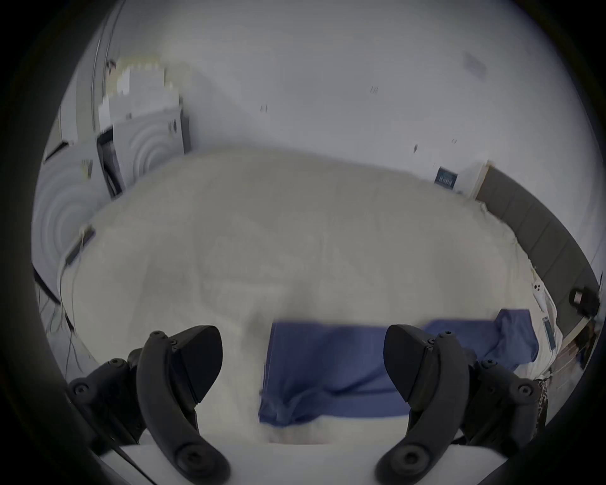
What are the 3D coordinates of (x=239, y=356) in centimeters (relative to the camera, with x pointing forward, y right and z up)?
(20.2, -8.7, -15.5)

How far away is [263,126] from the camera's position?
0.977 meters

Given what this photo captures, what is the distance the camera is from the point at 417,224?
48.7 cm

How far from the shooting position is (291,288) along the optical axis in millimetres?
295

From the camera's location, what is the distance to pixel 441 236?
45.9 cm

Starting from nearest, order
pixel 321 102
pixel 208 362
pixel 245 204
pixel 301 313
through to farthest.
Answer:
pixel 208 362, pixel 301 313, pixel 245 204, pixel 321 102

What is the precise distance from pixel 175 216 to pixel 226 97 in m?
1.015

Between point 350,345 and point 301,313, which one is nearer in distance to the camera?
point 350,345

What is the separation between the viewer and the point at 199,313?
0.238 meters

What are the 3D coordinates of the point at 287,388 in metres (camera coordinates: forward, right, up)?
(0.169, -0.019, -0.175)

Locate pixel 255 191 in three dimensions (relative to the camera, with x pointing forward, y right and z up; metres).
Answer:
(0.527, -0.149, 0.161)

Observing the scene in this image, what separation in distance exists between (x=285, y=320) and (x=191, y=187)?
1.843ft

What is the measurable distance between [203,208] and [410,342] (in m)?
0.515

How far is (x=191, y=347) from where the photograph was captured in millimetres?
62

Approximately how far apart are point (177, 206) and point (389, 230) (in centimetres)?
60.8

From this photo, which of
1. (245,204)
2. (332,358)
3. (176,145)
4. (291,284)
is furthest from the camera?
(176,145)

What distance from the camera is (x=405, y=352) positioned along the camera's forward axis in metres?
0.071

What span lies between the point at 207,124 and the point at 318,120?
0.799m

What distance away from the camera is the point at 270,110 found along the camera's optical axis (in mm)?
906

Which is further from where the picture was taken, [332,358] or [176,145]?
[176,145]

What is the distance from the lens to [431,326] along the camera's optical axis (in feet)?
0.819

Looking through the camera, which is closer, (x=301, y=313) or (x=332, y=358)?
(x=332, y=358)

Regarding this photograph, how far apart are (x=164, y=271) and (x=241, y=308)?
18.3 centimetres
